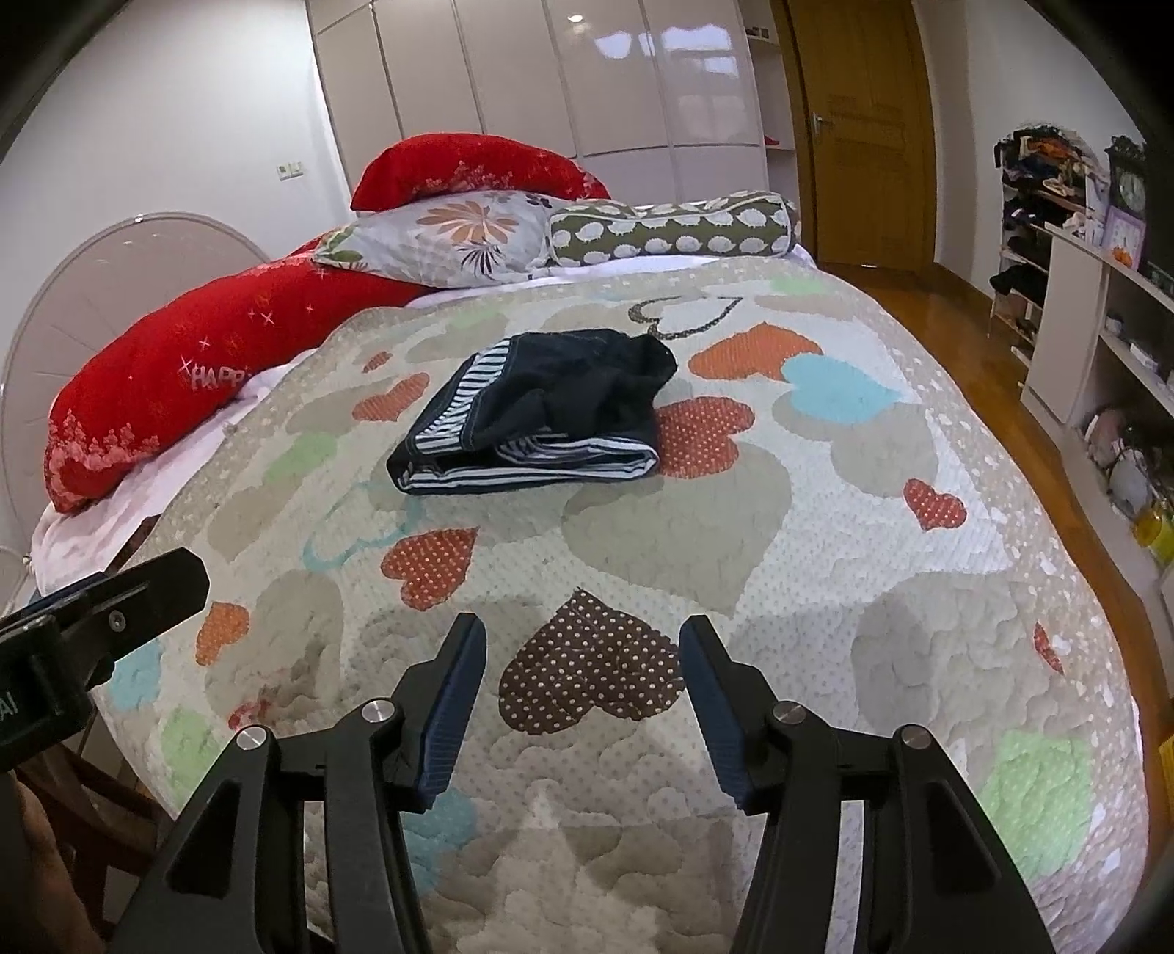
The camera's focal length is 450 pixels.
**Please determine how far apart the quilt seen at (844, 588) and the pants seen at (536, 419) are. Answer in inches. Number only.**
7.5

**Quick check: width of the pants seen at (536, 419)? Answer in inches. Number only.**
6.3

